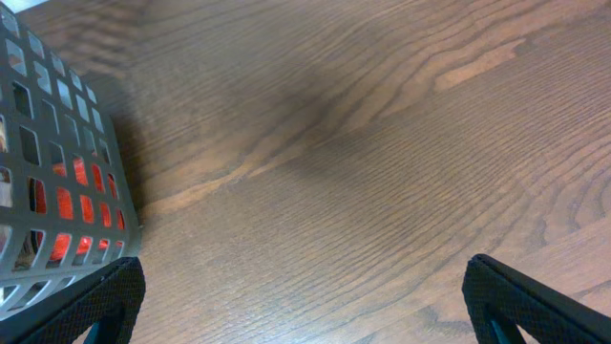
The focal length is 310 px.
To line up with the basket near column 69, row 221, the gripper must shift left.
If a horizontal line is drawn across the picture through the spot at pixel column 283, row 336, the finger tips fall above it.
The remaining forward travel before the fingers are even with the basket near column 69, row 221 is 9.7 centimetres.
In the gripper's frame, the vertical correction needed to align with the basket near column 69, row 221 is 4.3 centimetres down.
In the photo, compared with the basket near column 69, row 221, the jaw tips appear lower.
